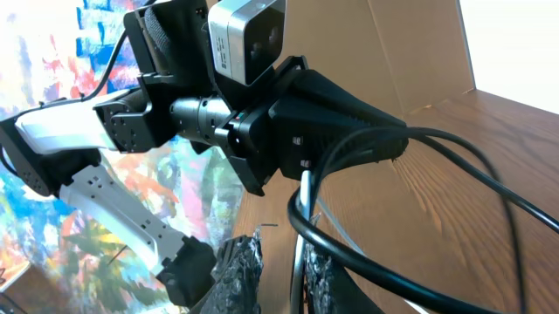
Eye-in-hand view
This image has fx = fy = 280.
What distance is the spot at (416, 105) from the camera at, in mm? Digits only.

900

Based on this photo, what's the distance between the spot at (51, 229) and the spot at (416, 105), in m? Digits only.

1.535

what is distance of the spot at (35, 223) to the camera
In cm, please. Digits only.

120.8

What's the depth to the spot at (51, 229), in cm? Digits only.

121.8

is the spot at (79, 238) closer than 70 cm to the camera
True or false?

false

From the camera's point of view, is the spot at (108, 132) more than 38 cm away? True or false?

false

